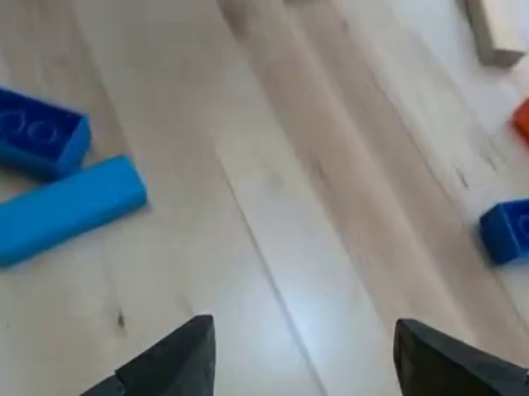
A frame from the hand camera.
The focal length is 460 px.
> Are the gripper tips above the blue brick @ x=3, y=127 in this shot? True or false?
false
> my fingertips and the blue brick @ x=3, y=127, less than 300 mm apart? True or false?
true
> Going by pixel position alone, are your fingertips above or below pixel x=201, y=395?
above
